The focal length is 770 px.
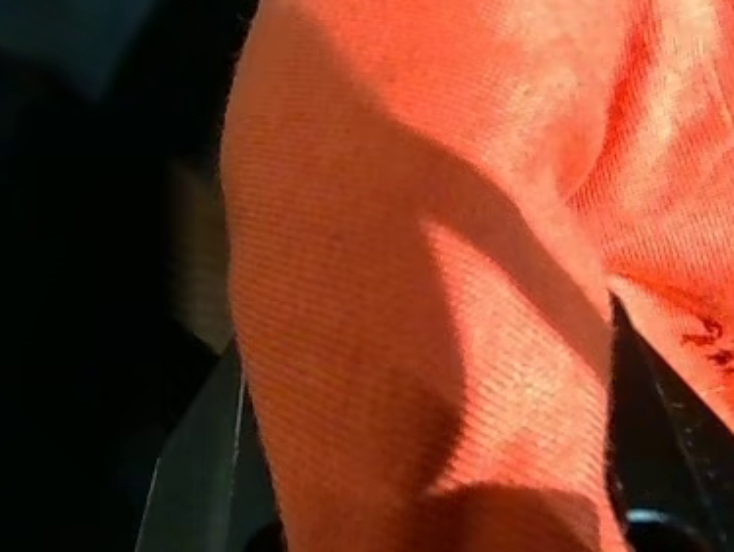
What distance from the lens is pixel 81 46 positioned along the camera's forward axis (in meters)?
0.157

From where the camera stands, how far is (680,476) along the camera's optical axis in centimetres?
7.6

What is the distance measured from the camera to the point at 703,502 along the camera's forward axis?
7.3 centimetres

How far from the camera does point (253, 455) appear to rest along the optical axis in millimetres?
80

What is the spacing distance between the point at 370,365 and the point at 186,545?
24 mm

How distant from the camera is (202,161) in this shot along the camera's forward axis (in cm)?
19.5

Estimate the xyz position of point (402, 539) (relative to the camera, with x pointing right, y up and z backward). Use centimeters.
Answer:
(0.3, -2.3, -6.8)

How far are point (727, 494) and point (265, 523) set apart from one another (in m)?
0.043

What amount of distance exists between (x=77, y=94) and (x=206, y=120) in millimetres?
40

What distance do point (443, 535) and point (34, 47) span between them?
12.9cm

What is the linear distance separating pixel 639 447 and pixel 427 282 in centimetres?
3.0

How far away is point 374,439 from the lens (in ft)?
0.226

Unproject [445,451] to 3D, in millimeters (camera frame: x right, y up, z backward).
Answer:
(7, -15, -68)

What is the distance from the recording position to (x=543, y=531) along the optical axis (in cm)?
6.8

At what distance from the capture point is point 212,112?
0.641ft

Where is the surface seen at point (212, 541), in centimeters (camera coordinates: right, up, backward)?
(-1.4, -2.5, -7.3)

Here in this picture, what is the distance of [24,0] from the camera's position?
0.476ft
